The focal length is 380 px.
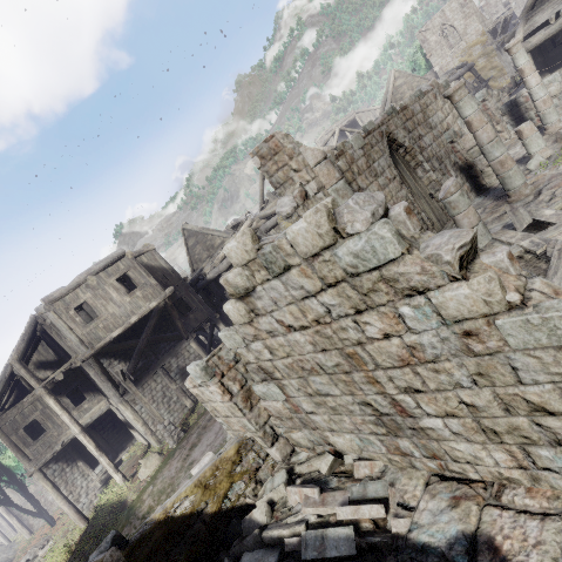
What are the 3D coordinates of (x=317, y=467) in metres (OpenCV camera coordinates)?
(0.66, 3.41, 6.61)

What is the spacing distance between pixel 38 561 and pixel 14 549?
14.4 m

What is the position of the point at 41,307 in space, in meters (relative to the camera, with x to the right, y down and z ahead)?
(-10.69, 1.24, 16.39)

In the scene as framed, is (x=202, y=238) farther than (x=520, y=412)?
Yes

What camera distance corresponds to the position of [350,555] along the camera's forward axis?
4525mm

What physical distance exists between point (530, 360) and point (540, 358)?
0.08 metres

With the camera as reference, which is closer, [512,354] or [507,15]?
[512,354]

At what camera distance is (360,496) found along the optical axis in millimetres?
5381

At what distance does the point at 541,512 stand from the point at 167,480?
1380 centimetres

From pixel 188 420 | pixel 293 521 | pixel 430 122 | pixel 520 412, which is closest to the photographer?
pixel 520 412

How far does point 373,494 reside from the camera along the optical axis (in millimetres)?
5367

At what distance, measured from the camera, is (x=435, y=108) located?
16.2 metres

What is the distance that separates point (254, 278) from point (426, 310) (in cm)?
228

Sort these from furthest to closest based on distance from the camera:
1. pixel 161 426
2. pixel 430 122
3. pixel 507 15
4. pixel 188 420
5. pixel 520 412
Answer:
pixel 507 15
pixel 188 420
pixel 161 426
pixel 430 122
pixel 520 412

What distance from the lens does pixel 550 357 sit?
10.7 ft

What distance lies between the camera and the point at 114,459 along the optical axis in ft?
71.2

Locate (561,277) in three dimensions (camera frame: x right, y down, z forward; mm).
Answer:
(4713, -35, 6491)

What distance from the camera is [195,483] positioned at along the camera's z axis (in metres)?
6.57

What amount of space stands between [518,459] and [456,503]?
104cm

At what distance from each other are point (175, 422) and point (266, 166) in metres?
15.0

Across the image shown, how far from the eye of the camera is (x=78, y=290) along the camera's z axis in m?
17.1

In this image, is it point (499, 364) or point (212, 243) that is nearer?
point (499, 364)

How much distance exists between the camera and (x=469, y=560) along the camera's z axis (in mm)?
3952
